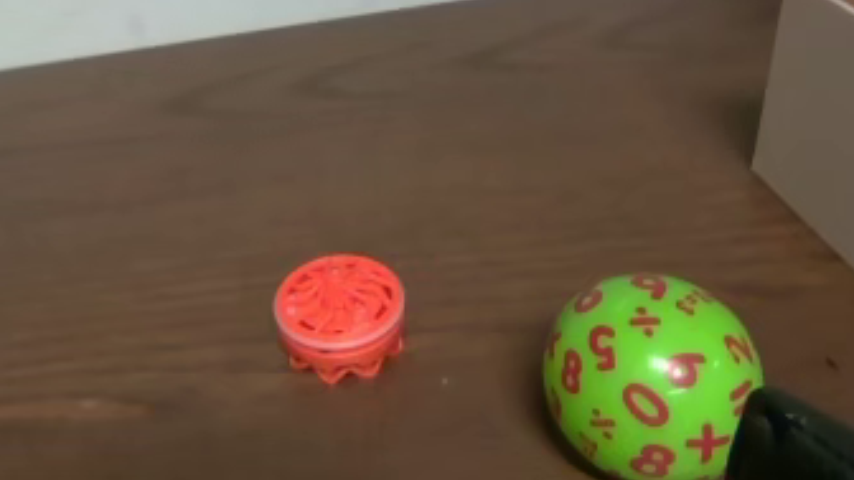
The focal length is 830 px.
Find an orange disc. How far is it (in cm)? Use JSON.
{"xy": [336, 303], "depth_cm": 32.2}
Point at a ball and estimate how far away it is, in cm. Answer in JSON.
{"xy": [654, 369], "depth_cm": 23.5}
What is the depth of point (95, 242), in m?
0.412
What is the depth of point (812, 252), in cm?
35.0
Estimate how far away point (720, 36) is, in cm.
52.5
